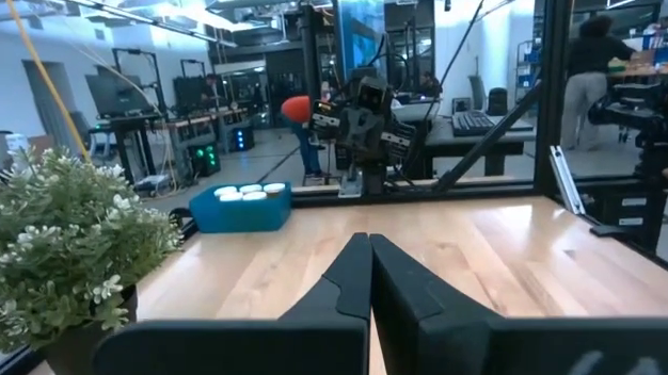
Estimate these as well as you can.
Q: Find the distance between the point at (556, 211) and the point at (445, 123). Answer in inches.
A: 31.0 inches
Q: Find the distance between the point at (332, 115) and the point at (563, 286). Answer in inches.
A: 16.5 inches
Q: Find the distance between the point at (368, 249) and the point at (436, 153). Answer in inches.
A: 42.5 inches
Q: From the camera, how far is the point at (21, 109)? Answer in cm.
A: 432.3 centimeters
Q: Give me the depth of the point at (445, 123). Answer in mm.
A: 1358 millimeters
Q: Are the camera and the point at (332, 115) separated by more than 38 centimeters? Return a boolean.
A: true
